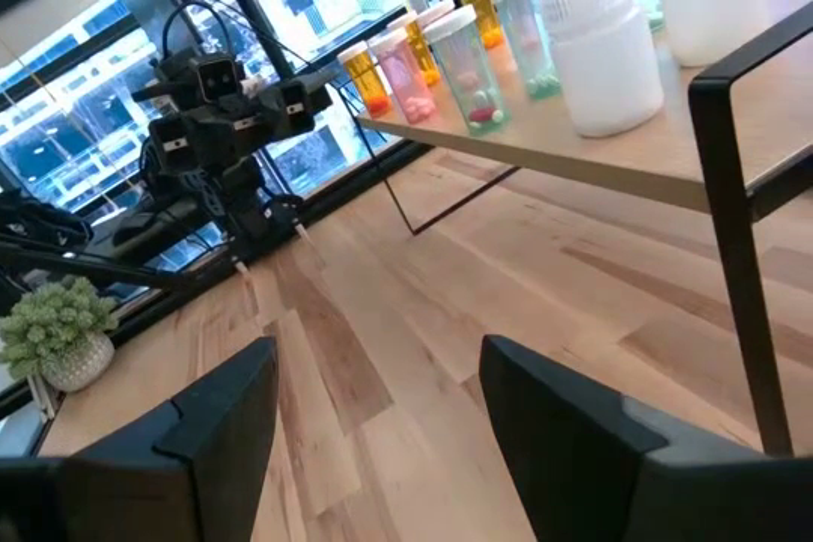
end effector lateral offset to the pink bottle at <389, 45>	22 mm right.
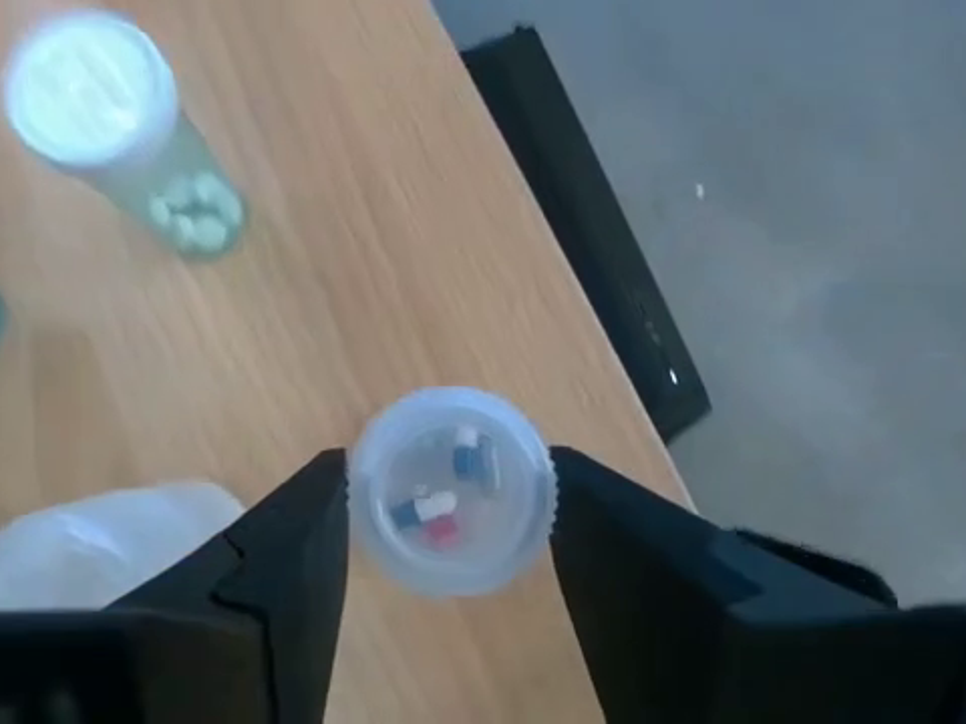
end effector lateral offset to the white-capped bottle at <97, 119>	58 mm left.
